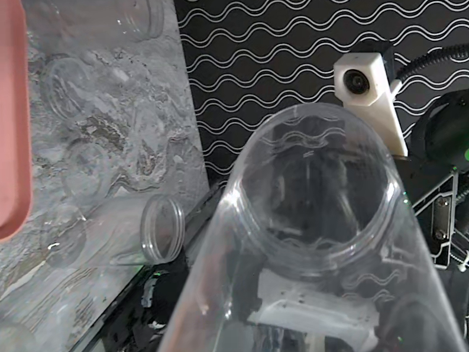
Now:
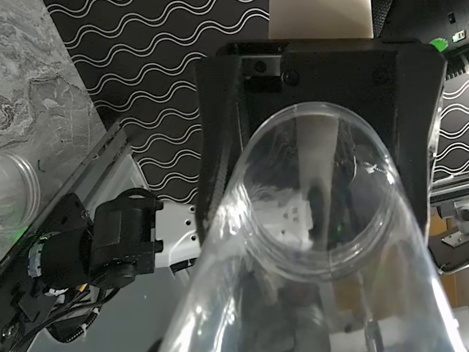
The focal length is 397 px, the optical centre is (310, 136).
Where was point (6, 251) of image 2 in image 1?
[130, 279]
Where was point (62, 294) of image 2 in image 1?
[161, 328]
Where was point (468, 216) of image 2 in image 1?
out of view
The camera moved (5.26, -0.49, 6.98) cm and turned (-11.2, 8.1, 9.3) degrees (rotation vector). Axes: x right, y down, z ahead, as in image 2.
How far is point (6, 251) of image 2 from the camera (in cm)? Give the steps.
Match in image 1: (130, 279)
Lens distortion: small, but non-square pixels can throw off triangulation
Estimated depth ≈ 44.1 cm
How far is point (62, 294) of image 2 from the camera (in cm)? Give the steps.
Match in image 1: (161, 328)
Lens distortion: small, but non-square pixels can throw off triangulation
Estimated depth ≈ 47.6 cm
